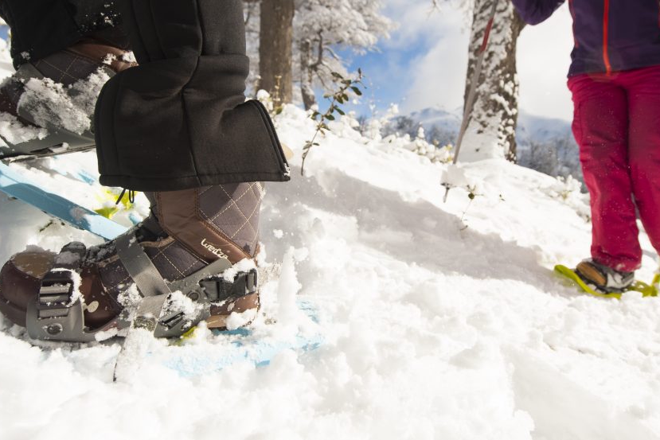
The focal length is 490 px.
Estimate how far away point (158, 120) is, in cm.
50.4
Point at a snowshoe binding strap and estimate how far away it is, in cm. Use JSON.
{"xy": [189, 287], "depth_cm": 55.9}
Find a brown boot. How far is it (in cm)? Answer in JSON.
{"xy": [126, 282], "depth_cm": 54.2}
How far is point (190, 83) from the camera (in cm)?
50.6
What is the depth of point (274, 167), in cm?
54.2
